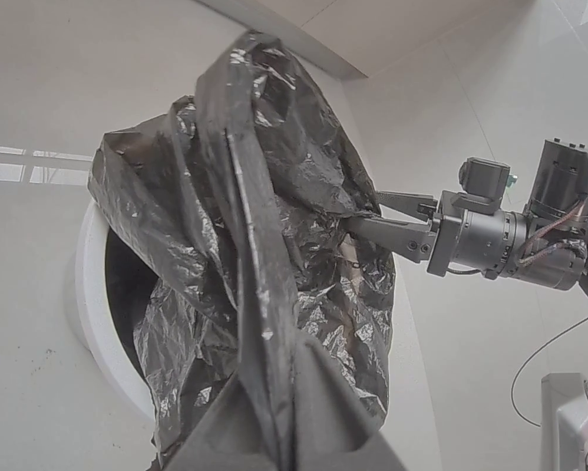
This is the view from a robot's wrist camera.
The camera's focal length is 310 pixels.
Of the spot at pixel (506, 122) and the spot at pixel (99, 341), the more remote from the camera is the spot at pixel (506, 122).
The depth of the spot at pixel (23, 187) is 28.1 cm.
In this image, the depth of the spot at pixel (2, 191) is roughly 26.0 cm.
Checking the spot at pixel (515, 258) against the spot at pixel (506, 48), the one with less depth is the spot at pixel (515, 258).
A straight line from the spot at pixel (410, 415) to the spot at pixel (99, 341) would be 91.5 cm long.
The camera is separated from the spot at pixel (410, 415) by 79.8 cm.
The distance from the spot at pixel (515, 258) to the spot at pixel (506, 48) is 87.3 cm.
